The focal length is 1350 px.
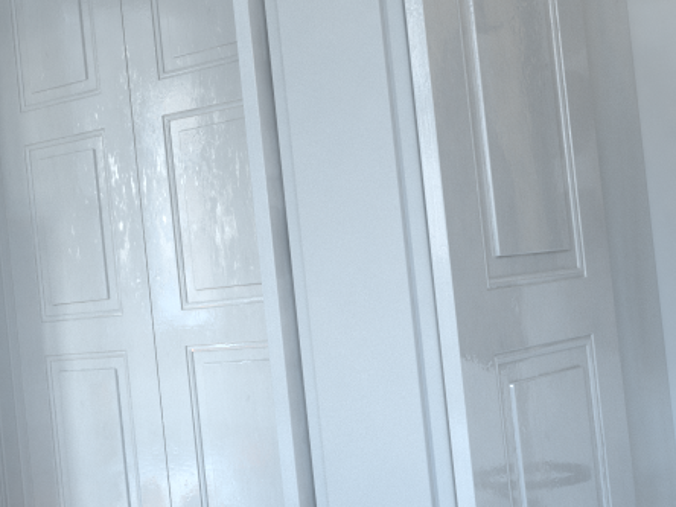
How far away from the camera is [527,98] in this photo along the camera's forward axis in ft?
8.55

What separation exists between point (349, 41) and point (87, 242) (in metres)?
2.15

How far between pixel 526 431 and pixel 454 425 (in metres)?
0.21

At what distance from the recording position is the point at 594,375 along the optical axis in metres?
2.74

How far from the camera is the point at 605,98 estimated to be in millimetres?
3142

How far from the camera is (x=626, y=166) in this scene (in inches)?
126

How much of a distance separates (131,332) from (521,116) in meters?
2.02

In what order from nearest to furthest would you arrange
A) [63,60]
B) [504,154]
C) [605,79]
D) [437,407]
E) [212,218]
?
[437,407] → [504,154] → [605,79] → [212,218] → [63,60]

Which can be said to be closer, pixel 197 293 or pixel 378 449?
pixel 378 449

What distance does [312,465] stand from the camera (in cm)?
249

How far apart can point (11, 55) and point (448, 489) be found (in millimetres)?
2749

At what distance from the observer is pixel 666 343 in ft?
10.8

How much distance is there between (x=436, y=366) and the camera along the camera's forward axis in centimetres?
235

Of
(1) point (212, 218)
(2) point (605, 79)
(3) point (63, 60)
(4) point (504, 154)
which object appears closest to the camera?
(4) point (504, 154)

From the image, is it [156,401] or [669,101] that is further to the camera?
[156,401]

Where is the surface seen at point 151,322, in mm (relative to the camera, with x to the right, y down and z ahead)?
(-586, 216, 4220)

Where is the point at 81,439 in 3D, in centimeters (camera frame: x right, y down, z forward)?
(-85, 62, 441)

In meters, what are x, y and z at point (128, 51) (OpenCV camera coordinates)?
(-0.66, -0.64, 4.23)

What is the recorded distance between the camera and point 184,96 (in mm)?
4106

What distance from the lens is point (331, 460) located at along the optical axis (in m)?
2.45

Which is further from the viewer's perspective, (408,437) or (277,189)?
(277,189)

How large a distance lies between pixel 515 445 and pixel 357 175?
0.55 meters

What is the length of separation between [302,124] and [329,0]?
0.22 meters
